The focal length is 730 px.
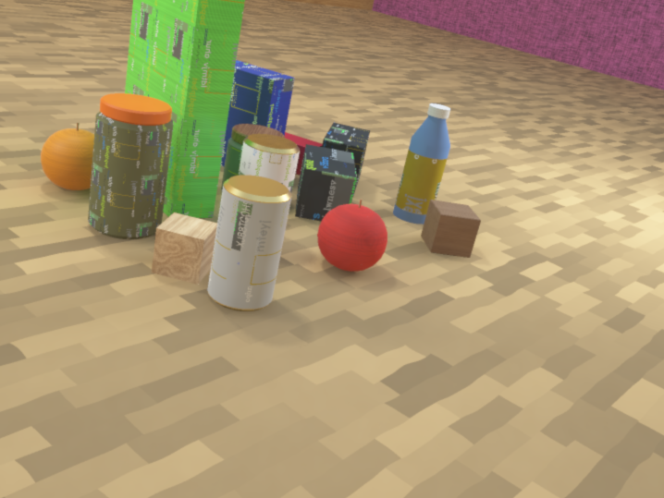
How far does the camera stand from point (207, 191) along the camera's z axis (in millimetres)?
905

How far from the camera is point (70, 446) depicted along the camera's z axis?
0.498 metres

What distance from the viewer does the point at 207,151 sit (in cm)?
88.0

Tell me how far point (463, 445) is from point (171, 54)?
21.91 inches

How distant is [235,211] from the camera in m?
0.678

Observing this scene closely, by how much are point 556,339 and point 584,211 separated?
567mm

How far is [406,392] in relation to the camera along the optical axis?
25.38 inches

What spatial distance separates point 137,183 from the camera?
78.8 cm

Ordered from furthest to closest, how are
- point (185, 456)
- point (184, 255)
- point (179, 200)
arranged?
1. point (179, 200)
2. point (184, 255)
3. point (185, 456)

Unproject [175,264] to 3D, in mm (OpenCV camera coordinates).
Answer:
(-161, 16, 748)

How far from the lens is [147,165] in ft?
2.575

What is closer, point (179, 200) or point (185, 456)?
point (185, 456)

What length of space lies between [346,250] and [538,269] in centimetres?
31.6

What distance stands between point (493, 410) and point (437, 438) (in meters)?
0.079

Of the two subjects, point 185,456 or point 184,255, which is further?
point 184,255

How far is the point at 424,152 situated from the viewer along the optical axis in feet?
3.352

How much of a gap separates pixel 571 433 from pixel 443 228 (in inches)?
14.71

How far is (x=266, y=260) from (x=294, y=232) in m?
0.239

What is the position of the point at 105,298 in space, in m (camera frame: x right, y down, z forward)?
(-0.214, 0.047, 0.689)

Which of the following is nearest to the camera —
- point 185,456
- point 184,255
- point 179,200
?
point 185,456

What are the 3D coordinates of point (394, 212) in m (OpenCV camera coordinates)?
(0.092, -0.053, 1.077)

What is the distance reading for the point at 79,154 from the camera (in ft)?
2.877
